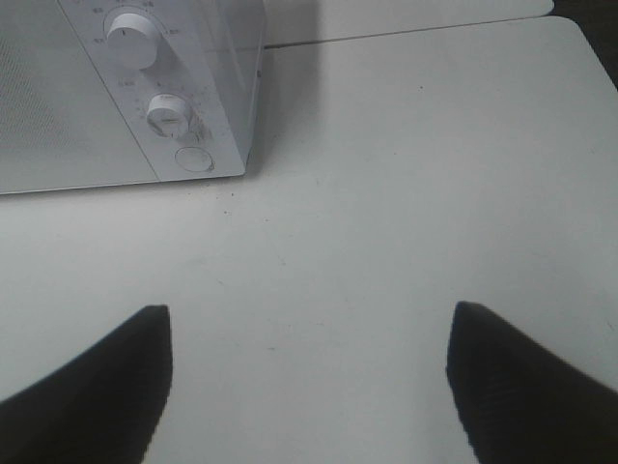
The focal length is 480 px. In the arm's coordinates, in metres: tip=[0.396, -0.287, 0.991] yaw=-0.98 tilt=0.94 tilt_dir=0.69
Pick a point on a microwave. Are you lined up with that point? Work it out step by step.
Microwave: at (123, 91)
Spot straight below the gripper: (348, 458)
Gap right in the picture ~ -0.173 m
Gap up in the picture ~ 0.275 m
Picture right, in the arm's axes = (cos(yaw), sin(yaw)) = (cos(-0.98), sin(-0.98)) = (0.557, -0.830)
Picture up, in the arm's axes = (-sin(yaw), cos(yaw)) = (0.830, 0.557)
Move = gap right * picture right + gap up * picture up = -0.173 * (0.557, -0.830) + 0.275 * (0.830, 0.557) = (0.132, 0.297) m
New position = tip + move = (0.396, -0.287) + (0.132, 0.297) = (0.528, 0.010) m
Distance to move = sqrt(0.132**2 + 0.297**2) = 0.325 m
Lined up (within 0.02 m)? 0.325 >= 0.02, so no
